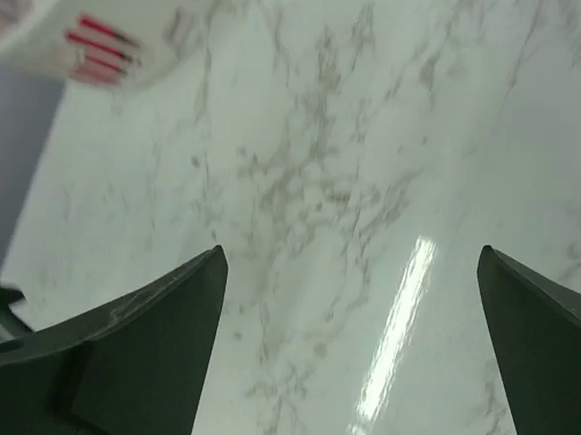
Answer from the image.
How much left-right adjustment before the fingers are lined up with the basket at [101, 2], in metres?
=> 0.230 metres left.
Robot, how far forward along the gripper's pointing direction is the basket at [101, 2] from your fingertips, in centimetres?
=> 32.2 centimetres.
